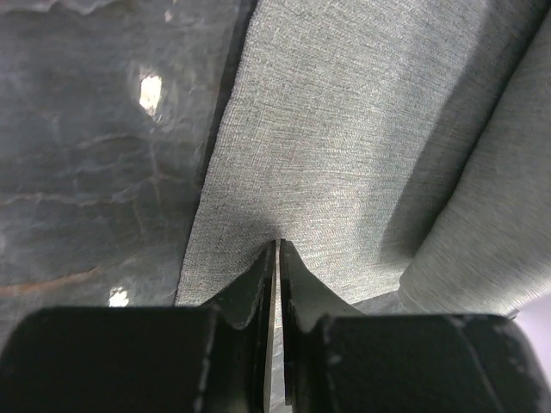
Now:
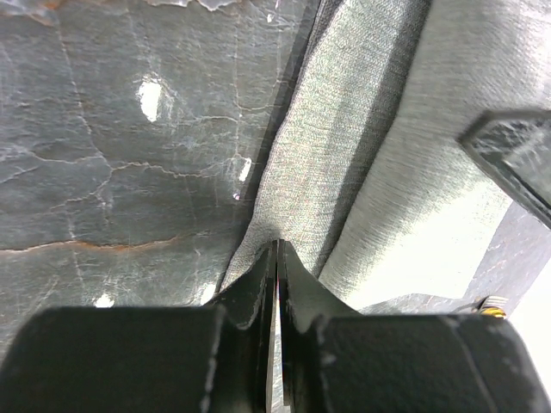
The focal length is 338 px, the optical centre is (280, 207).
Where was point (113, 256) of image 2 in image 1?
[20, 297]
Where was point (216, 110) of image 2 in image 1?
[119, 128]
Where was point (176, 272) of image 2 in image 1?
[105, 303]
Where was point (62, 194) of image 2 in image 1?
out of view
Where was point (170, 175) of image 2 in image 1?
[73, 205]
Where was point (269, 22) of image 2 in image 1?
[169, 21]
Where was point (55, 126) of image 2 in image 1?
out of view
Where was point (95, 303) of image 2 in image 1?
hidden
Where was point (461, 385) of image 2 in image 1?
on the gripper
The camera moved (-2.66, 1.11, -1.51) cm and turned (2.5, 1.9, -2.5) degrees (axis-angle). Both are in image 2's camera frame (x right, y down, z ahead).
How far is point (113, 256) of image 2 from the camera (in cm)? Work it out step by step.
In image 1: (20, 297)
Lens distortion: small
Without the rotation = (20, 297) rotated by (-2.5, -1.9, 2.5) degrees = (-6, 303)
Shift in x = -6 - 113 = -119 px
Pixels from centre = -6 - 280 = -286 px
Depth = (focal length * move right - pixels from centre * move ahead) / shift = (338 * (-2.66) - (-286) * (-1.51)) / (-119) = (-899.08 - 431.86) / (-119) = -1330.94 / (-119) = 11.2 cm
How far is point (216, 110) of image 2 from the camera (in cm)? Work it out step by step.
In image 1: (119, 128)
Lens distortion: small
Without the rotation = (119, 128) rotated by (-2.5, -1.9, 2.5) degrees = (110, 135)
Shift in x = 110 - 216 = -106 px
Pixels from centre = 110 - 280 = -170 px
Depth = (focal length * move right - pixels from centre * move ahead) / shift = (338 * (-2.66) - (-170) * (-1.51)) / (-106) = (-899.08 - 256.7) / (-106) = -1155.78 / (-106) = 10.9 cm
